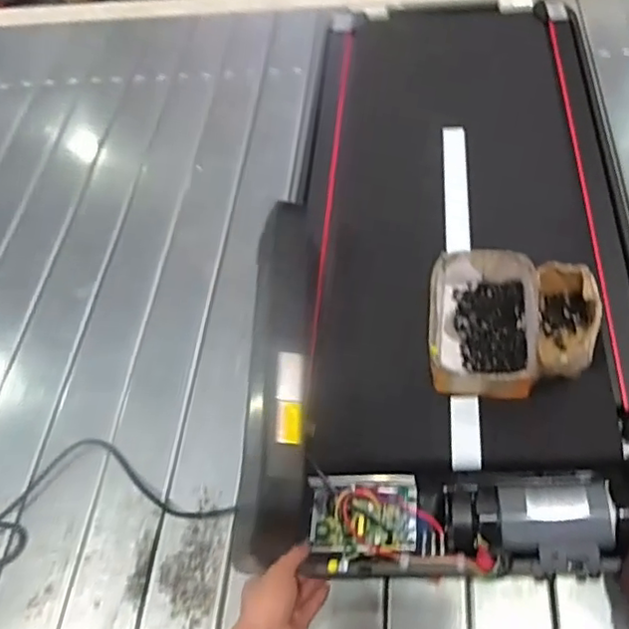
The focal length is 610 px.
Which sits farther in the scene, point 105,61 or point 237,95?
point 105,61

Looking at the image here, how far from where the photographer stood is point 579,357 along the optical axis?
0.76m

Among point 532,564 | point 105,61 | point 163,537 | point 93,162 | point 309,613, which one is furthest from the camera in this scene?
point 105,61

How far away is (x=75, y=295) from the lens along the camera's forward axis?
1163 mm

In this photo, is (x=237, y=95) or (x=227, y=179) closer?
(x=227, y=179)

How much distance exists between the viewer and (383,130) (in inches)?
44.55

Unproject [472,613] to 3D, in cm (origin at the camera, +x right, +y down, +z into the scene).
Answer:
(20.1, 36.3, 76.4)

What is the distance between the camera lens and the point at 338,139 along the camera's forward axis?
3.684ft

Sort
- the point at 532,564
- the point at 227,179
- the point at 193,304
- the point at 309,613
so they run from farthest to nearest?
the point at 227,179 → the point at 193,304 → the point at 309,613 → the point at 532,564

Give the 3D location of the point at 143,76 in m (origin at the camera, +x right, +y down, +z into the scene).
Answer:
(-0.388, -0.573, 1.487)

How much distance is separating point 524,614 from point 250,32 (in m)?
1.36

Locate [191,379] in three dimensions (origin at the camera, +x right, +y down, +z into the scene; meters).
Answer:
(-0.178, 0.094, 1.019)

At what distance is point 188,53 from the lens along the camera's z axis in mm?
1500

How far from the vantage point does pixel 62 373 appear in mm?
1081

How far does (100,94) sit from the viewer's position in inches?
57.93

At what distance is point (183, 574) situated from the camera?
0.87 meters

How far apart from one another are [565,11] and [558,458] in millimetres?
942

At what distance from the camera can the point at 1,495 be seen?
98.6cm

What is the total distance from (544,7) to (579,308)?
785 mm

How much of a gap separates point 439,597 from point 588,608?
0.18 meters

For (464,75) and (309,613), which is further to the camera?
(464,75)

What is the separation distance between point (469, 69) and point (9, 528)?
1.08m

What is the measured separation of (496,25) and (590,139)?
40.6 cm
